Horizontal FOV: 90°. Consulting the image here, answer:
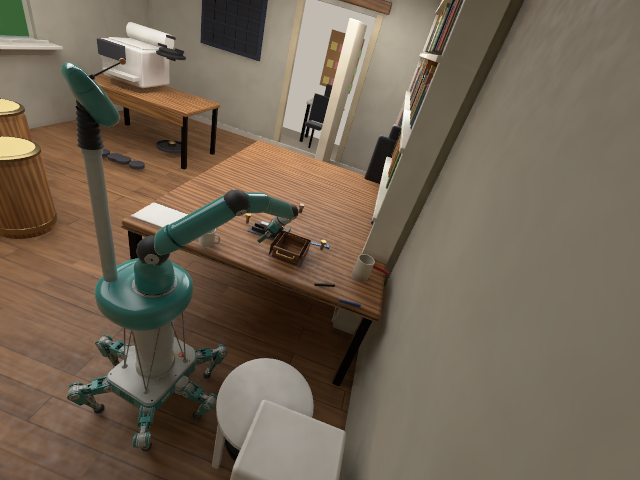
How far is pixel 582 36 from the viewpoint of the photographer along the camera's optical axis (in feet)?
2.570

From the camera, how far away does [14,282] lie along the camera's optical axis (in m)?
2.156

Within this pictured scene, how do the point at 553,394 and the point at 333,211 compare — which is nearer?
the point at 553,394

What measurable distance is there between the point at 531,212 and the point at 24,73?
5216 millimetres

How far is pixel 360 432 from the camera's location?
1531 millimetres

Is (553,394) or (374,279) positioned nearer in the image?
(553,394)

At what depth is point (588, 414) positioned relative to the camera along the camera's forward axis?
42.6 centimetres

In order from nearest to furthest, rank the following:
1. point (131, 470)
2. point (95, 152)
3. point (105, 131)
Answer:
point (95, 152)
point (131, 470)
point (105, 131)

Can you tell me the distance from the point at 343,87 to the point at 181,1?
294.7cm

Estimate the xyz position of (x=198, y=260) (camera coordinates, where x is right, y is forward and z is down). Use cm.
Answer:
(-105.8, 277.4, 17.8)

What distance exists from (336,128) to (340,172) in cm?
192.7

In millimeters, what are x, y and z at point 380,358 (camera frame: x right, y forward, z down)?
(314, 1652, 614)

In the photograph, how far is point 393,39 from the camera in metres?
4.428

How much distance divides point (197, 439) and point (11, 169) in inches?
86.10

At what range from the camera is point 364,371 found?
6.332 feet

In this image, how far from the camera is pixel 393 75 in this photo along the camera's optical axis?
4643mm

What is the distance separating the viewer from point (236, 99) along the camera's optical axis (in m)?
5.362

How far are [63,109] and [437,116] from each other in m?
4.935

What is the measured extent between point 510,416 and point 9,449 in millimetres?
2072

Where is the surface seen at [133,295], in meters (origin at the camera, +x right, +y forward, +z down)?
(-0.758, 1.295, 0.226)

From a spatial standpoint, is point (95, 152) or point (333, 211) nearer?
point (95, 152)

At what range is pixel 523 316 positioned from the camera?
24.83 inches

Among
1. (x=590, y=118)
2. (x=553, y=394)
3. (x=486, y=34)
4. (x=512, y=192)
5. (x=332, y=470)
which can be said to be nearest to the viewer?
(x=553, y=394)
